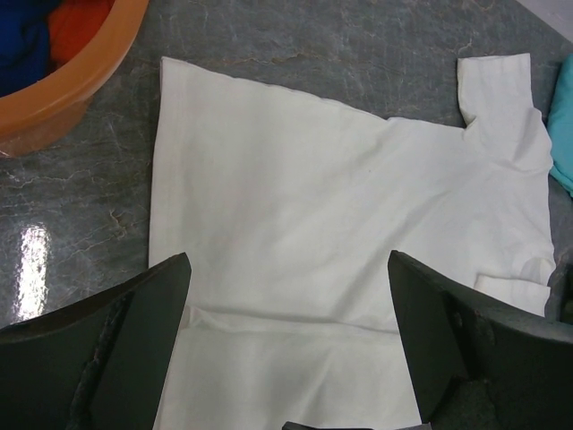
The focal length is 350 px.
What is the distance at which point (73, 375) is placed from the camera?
7.0 cm

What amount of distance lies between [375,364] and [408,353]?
0.977 feet

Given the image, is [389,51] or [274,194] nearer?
[274,194]

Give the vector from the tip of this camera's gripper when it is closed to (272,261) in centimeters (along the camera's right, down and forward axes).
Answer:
(-1.6, 2.3, 18.1)

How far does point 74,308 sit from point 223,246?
0.219 m

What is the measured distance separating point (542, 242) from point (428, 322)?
0.617m

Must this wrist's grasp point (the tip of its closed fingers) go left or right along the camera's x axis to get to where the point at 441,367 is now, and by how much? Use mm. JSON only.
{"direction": "right", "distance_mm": 43}

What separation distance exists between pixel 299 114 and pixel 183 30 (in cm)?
12.4

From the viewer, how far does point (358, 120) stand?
38.0 cm

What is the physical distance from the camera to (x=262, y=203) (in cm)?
32.5

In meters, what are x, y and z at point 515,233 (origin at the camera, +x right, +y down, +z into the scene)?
(0.351, 0.027, 0.545)

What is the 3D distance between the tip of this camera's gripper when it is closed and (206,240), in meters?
0.166

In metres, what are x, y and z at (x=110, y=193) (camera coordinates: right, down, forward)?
(-0.136, -0.017, 0.262)

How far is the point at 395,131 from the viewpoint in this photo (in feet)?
1.334

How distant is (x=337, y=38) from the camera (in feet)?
1.209

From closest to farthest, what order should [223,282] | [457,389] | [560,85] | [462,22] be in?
1. [457,389]
2. [223,282]
3. [462,22]
4. [560,85]

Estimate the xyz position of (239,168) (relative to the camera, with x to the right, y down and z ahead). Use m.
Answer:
(-0.046, -0.042, 0.314)

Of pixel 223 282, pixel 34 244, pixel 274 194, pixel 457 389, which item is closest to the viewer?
pixel 457 389

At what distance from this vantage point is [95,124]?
0.256 metres

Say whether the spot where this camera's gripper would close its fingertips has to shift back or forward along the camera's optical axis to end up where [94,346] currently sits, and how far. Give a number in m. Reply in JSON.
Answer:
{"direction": "back", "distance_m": 0.072}

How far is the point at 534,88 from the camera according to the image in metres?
0.575

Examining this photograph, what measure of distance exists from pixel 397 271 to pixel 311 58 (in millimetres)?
283

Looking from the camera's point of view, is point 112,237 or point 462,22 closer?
point 112,237

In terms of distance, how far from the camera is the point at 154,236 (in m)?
0.278

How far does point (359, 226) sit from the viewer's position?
38.0 centimetres

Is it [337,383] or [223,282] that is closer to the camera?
[223,282]

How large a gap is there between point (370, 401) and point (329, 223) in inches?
8.21
